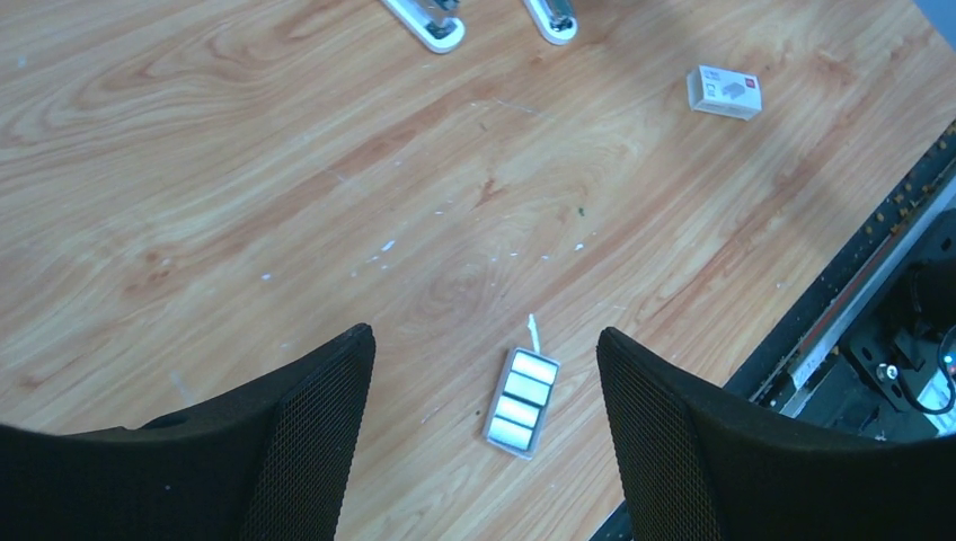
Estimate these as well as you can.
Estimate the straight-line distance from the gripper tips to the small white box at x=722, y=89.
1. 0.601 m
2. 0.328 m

2

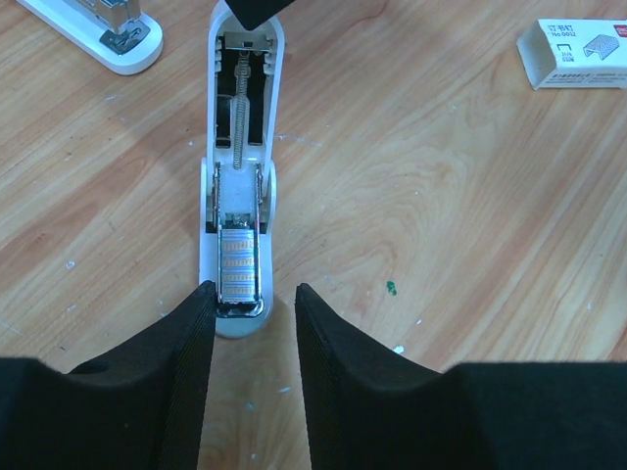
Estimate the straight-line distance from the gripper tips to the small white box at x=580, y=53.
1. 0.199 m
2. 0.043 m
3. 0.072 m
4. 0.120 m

1

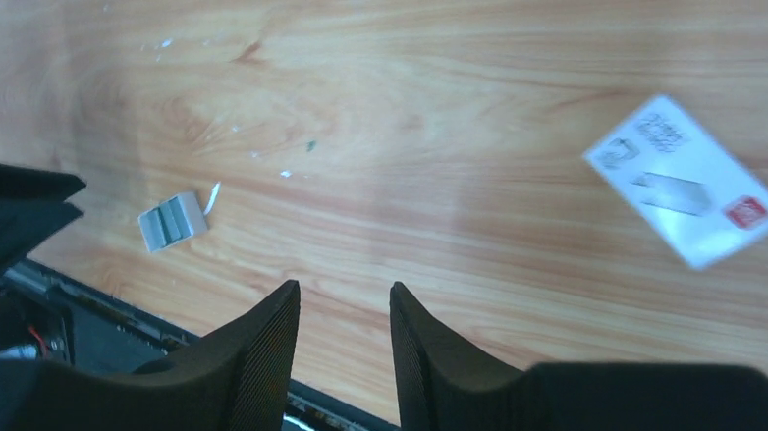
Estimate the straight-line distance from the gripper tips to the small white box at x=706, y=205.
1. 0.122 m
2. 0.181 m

1

